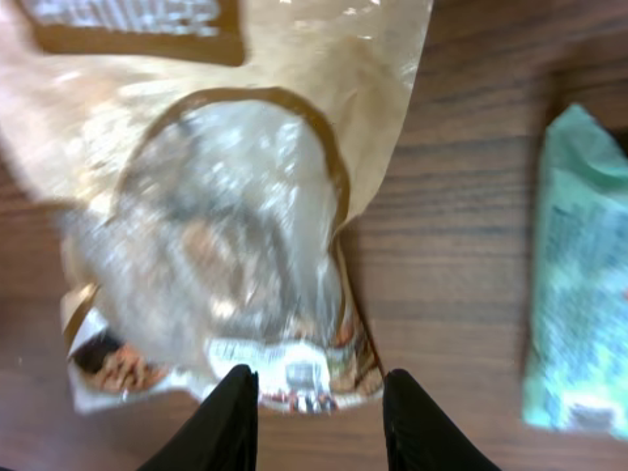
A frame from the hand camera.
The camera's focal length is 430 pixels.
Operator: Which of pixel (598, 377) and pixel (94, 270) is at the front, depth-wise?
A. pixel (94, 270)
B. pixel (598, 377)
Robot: B
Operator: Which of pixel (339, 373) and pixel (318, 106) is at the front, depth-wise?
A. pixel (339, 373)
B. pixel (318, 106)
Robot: B
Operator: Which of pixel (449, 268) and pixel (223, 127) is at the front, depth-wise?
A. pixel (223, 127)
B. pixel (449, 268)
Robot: A
